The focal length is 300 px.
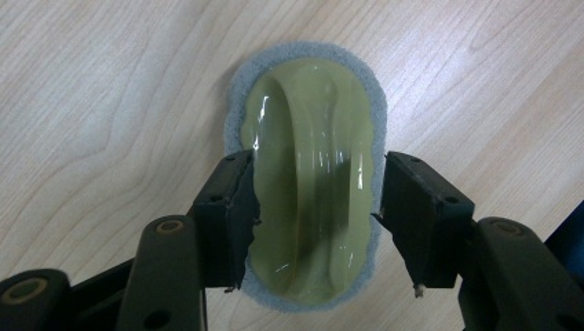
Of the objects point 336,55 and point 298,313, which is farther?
point 298,313

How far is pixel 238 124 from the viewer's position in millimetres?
135

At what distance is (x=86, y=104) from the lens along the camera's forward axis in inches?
5.96

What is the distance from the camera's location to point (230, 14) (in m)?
0.152

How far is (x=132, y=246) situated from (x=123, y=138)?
0.060 metres

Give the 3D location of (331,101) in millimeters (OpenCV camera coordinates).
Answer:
(16, -26, 120)

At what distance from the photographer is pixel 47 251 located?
0.162m

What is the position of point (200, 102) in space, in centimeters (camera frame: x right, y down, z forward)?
(-4.8, -3.3, 15.7)

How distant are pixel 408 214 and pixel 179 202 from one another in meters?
0.124

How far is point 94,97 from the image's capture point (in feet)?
0.497

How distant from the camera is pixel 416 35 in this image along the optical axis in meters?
0.163

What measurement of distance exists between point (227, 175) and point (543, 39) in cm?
19.8

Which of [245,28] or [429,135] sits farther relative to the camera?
[429,135]

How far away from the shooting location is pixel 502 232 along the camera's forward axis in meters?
0.066

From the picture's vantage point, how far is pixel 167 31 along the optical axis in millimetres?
150

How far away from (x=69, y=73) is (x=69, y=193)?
0.203ft

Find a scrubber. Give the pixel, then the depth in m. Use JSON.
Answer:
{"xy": [307, 124], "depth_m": 0.117}
